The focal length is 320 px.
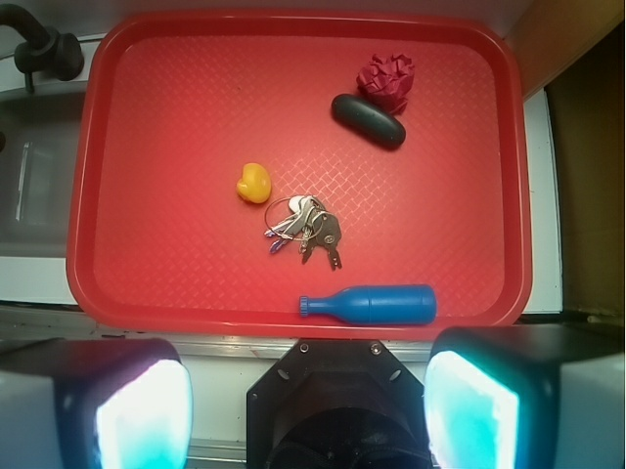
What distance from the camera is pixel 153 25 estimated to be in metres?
0.300

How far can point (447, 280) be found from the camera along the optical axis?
0.282 meters

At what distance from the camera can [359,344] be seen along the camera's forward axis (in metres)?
0.258

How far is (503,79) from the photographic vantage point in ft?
0.948

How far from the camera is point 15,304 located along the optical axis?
0.982 feet

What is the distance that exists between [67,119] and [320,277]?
301mm

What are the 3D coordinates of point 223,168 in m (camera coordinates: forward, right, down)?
(0.296, -0.068, -0.065)

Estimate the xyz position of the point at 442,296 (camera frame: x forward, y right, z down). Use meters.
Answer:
(0.280, 0.128, 0.050)

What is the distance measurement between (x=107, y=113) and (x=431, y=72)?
316mm

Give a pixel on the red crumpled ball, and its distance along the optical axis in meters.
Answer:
(386, 82), 0.278 meters

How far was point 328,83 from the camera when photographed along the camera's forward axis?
0.303 metres

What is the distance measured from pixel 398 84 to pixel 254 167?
0.477 feet

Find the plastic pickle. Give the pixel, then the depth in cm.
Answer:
(368, 121), 28.3 cm

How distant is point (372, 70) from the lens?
0.284m

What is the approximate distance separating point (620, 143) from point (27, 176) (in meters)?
0.533

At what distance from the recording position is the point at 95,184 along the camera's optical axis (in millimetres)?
292
